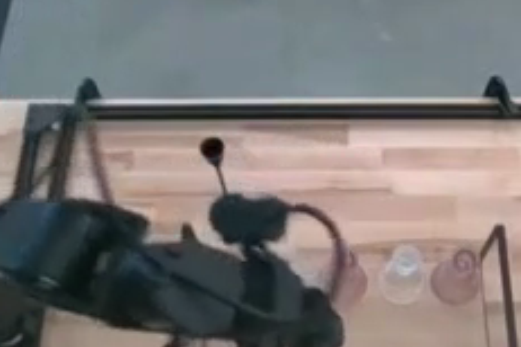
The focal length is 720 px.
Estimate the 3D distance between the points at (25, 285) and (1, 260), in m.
0.028
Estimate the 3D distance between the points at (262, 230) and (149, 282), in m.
0.150
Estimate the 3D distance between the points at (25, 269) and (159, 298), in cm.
10.6
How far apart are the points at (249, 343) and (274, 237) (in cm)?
9.0
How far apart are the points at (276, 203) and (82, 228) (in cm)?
16.0
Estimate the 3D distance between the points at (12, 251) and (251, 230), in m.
0.187
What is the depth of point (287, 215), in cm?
60.6
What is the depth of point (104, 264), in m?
0.507
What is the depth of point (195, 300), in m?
0.475
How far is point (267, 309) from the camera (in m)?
0.527
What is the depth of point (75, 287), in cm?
51.6
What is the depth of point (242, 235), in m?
0.617
